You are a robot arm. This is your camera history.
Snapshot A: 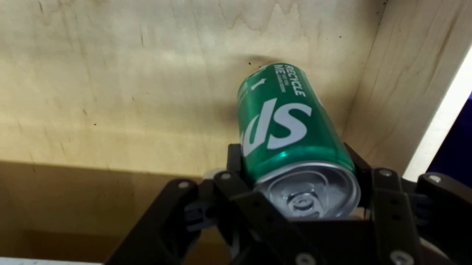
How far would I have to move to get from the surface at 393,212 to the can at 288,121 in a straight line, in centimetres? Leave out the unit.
6.5

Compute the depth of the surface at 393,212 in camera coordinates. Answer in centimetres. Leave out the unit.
8.7

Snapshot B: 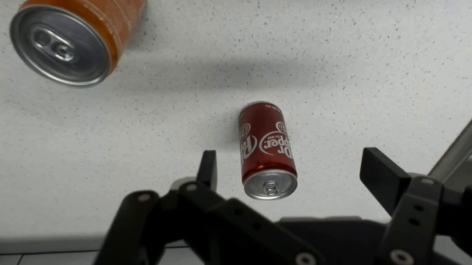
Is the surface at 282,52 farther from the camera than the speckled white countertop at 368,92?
No.

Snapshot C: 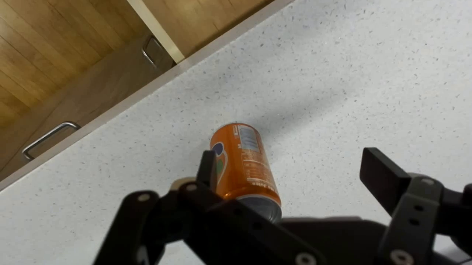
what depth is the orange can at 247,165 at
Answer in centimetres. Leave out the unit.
22.9

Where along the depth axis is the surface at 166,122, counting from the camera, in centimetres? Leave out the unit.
27.8

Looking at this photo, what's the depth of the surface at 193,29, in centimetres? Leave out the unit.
37.6

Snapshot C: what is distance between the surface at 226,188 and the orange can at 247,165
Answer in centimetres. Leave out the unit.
2.8

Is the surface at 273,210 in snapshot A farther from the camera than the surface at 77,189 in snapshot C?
No.

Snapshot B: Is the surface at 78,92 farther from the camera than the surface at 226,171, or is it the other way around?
surface at 226,171

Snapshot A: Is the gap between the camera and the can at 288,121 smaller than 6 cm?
No.

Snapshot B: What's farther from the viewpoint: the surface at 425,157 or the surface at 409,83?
surface at 425,157

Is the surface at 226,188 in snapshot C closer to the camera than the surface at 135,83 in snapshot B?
Yes.

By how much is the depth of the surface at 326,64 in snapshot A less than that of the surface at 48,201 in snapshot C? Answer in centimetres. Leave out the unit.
9.8

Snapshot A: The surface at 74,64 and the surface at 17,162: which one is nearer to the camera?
surface at 74,64

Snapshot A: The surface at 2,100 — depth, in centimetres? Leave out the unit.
23.9

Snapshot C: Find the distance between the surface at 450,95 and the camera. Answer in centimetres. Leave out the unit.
30.4

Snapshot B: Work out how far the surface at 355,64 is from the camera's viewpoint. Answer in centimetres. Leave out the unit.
29.6

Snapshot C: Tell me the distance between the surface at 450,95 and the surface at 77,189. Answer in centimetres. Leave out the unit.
44.0

